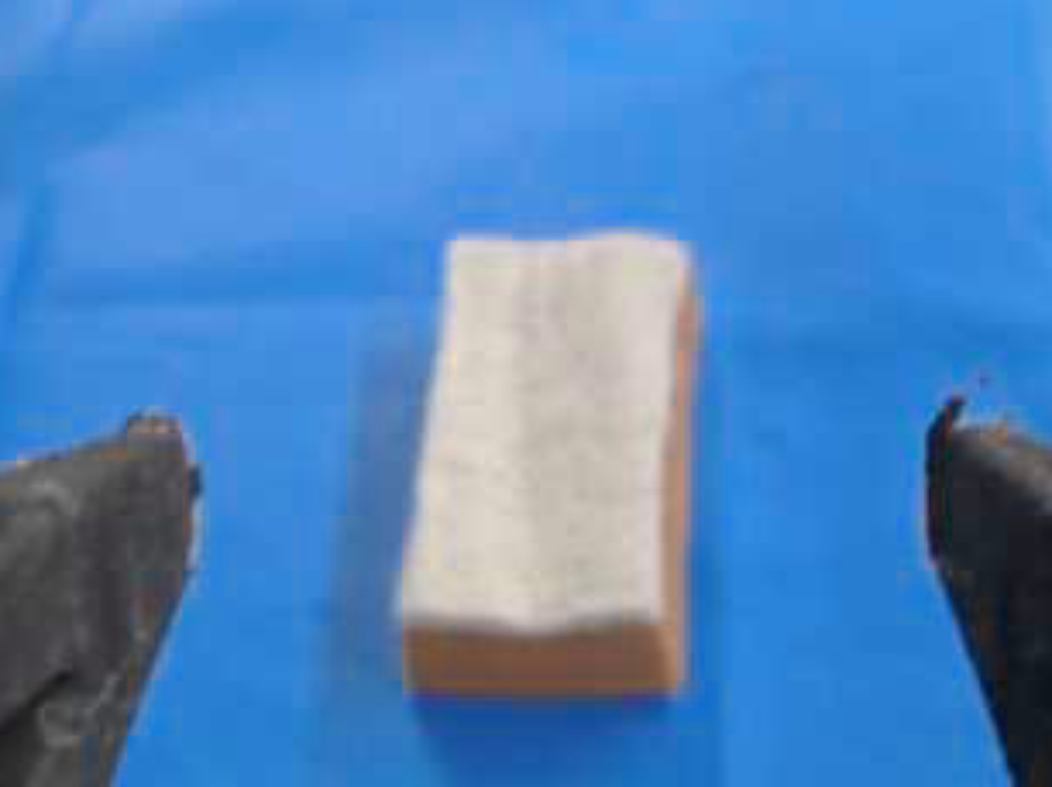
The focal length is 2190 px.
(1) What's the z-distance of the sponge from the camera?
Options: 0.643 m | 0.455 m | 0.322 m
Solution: 0.455 m
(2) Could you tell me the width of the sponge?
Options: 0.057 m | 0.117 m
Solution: 0.057 m
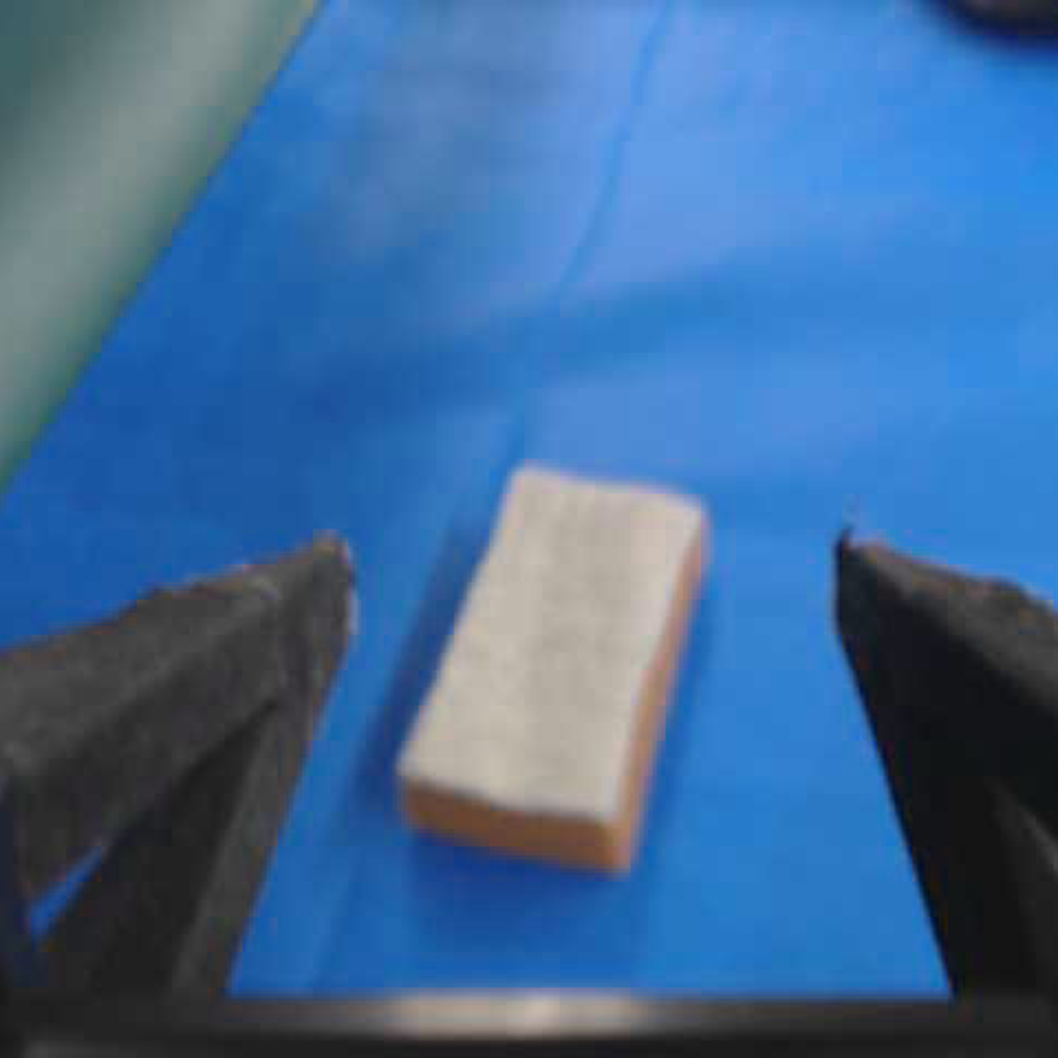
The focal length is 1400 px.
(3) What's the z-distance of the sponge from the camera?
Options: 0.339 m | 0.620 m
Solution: 0.339 m
